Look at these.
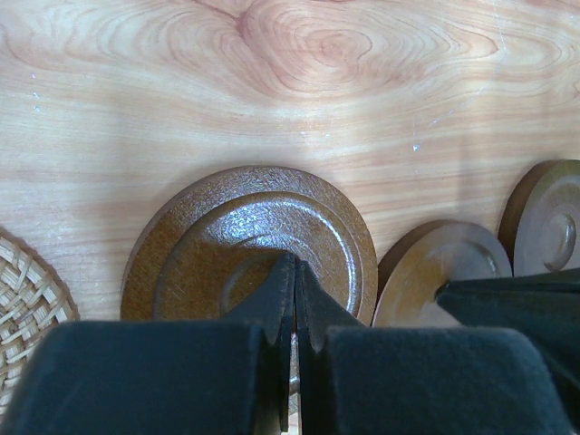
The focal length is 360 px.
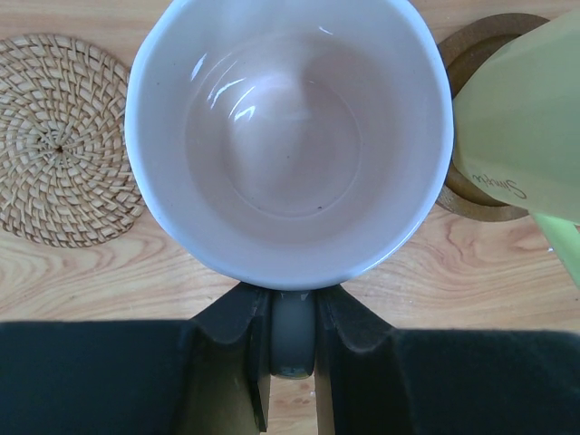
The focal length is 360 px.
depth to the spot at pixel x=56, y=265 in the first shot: 12 cm.
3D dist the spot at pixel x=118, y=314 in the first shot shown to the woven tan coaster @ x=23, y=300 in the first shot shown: 3 cm.
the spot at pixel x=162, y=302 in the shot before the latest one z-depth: 13 cm.
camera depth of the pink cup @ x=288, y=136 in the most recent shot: 14 cm.
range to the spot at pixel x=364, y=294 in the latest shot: 21 cm.
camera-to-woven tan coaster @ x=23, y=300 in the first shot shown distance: 11 cm.
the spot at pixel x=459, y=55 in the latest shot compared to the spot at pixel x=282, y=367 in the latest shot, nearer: The spot at pixel x=282, y=367 in the latest shot.
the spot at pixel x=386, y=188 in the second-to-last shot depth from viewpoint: 18 cm.
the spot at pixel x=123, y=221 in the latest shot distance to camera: 19 cm.
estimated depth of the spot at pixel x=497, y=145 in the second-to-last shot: 21 cm.
